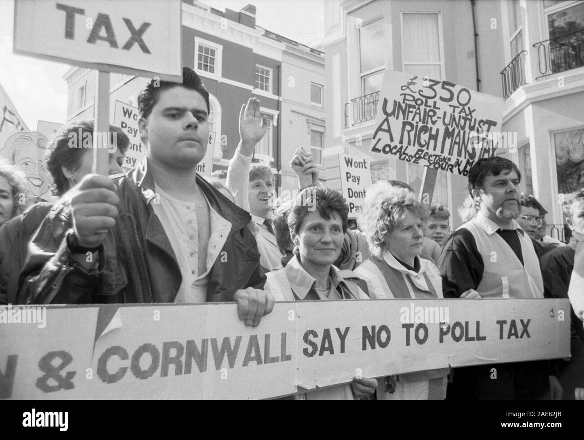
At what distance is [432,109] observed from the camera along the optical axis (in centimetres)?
401

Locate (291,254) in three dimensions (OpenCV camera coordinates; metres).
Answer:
(0.00, 0.20, 2.90)

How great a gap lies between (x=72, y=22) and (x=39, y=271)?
0.81 m

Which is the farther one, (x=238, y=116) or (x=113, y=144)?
(x=238, y=116)

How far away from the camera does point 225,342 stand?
1.79 meters

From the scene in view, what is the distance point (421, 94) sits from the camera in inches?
158

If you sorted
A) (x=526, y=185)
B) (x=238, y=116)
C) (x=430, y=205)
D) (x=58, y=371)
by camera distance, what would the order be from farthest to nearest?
(x=526, y=185), (x=430, y=205), (x=238, y=116), (x=58, y=371)

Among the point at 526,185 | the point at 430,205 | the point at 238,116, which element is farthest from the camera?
the point at 526,185

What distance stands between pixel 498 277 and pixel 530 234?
6.94 feet

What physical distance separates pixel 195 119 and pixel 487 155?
2631 mm

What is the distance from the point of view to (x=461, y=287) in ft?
8.86

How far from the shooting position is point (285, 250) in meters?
2.84

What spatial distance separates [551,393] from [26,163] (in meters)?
3.66

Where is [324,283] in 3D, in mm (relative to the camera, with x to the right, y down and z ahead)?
(150, 295, 2371)

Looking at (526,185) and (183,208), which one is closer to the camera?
(183,208)

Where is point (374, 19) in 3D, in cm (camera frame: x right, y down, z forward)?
(163, -397, 1003)

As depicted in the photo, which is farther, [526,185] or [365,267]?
[526,185]

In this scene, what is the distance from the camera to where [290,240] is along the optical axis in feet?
9.13

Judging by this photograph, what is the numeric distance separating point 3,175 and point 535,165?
7157 mm

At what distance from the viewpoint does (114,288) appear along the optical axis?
5.61 ft

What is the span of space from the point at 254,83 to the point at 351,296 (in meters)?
1.72

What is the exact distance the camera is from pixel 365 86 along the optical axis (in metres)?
10.0

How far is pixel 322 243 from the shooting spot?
2316 mm
